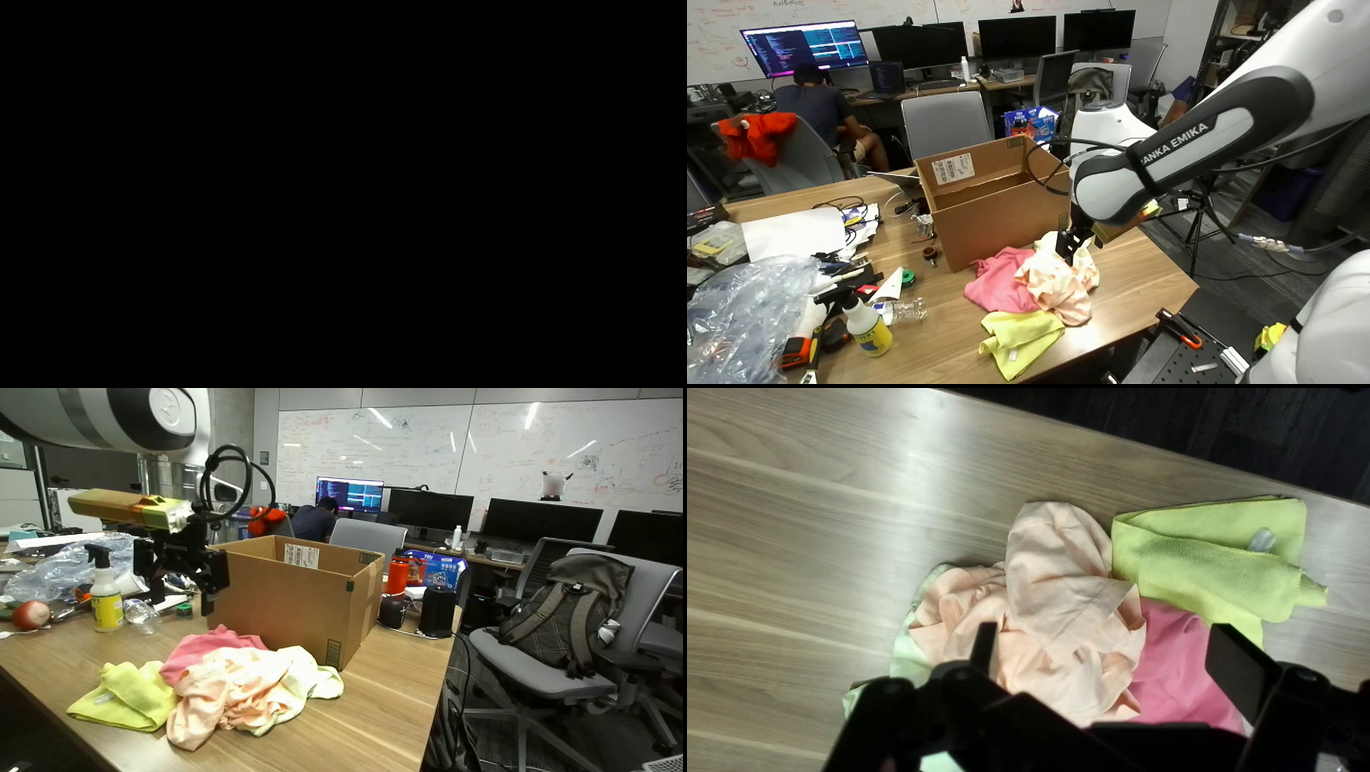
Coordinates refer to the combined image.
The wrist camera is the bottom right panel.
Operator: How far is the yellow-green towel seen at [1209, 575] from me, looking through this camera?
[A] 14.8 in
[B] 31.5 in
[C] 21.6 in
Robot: A
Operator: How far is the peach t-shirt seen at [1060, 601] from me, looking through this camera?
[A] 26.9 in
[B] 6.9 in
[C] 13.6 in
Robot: C
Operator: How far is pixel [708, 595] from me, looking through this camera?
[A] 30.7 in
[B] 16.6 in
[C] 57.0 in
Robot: B
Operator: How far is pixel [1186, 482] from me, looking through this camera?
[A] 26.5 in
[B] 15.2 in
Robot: B
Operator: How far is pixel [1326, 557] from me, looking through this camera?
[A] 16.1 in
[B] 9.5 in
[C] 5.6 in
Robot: A
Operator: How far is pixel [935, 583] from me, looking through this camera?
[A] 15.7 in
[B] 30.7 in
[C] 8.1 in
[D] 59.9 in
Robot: A
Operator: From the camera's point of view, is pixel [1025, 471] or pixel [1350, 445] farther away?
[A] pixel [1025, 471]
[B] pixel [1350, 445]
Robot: B
